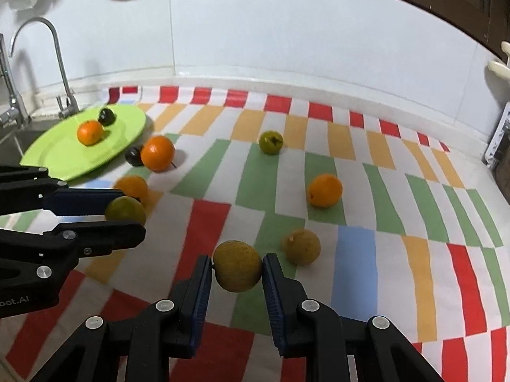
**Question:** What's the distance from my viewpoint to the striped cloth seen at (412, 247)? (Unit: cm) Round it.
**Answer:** 18 centimeters

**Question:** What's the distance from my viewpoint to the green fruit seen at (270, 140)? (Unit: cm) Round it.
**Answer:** 27 centimeters

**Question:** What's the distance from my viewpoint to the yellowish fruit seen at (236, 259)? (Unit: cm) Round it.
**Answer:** 11 centimeters

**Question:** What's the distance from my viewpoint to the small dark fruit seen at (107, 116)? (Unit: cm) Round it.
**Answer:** 33 centimeters

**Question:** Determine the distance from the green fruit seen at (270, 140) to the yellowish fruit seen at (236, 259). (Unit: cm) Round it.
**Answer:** 19 centimeters

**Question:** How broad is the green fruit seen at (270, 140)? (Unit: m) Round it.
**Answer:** 0.03 meters

